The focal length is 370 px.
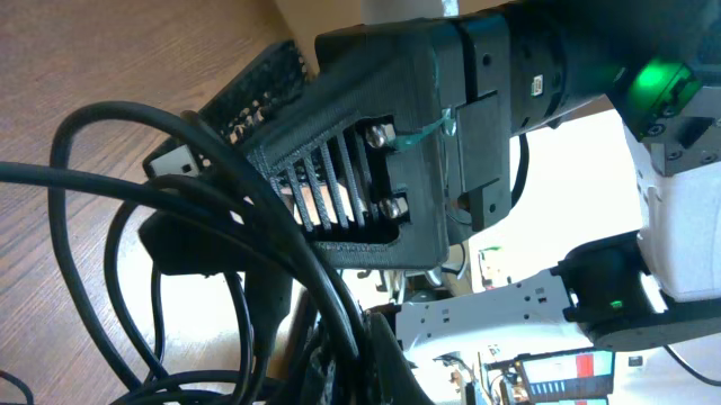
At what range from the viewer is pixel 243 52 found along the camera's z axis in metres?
0.588

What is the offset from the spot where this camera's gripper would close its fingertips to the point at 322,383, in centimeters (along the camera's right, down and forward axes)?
(-0.6, -0.4, -3.4)

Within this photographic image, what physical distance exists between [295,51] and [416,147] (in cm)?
8.7

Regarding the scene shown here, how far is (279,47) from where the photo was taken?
0.150 meters

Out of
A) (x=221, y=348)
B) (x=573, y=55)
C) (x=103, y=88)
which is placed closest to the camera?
(x=573, y=55)

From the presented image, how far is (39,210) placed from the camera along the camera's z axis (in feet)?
0.917

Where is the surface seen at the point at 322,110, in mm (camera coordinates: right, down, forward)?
(-9, -22, 86)

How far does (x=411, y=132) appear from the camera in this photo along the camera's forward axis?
92mm

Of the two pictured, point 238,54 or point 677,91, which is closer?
point 677,91

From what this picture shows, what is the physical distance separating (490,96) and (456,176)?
0.079ft

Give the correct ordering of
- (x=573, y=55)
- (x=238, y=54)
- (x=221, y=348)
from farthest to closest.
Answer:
(x=238, y=54) > (x=221, y=348) > (x=573, y=55)

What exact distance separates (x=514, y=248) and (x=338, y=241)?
11.364 ft

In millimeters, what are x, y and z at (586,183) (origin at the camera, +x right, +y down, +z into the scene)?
(1724, -147, 2785)

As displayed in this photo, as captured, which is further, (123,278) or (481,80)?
(123,278)

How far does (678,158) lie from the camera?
0.577 feet

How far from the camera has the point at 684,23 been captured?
0.141 metres

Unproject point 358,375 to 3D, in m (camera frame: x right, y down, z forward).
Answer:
(-0.001, 0.035, 0.073)

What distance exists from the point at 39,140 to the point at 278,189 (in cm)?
31.4

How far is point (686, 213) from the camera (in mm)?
231

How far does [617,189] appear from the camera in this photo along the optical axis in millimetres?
2773

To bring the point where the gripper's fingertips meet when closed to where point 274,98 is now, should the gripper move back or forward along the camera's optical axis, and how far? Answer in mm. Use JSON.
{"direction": "forward", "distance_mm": 59}

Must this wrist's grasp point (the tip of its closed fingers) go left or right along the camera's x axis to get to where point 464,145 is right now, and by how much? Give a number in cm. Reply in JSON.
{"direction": "right", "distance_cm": 3.0}

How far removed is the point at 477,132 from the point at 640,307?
0.319 metres

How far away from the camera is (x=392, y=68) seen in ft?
0.276

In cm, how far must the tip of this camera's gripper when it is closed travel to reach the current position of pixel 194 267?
4.6

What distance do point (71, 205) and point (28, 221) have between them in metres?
0.033

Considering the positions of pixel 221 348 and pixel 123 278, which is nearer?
pixel 123 278
